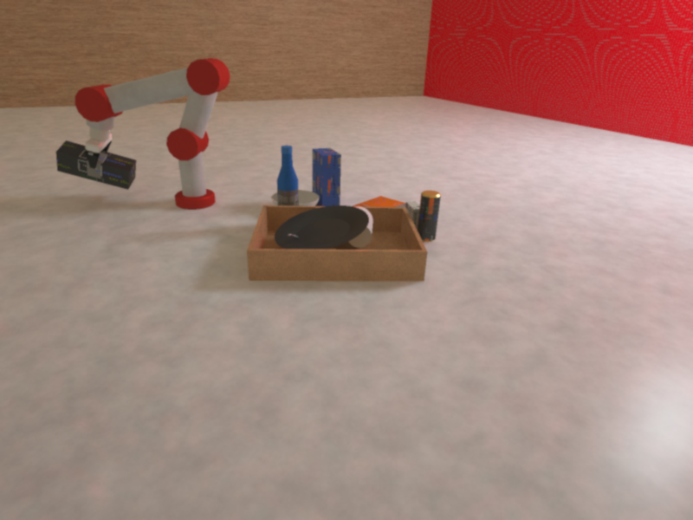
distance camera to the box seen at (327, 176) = 1.41 m
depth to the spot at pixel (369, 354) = 0.80 m
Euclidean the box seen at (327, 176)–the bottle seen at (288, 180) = 0.20 m
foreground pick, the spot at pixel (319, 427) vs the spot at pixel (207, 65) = The spot at pixel (319, 427)
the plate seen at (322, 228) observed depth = 1.16 m
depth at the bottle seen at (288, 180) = 1.24 m
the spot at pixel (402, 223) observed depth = 1.28 m
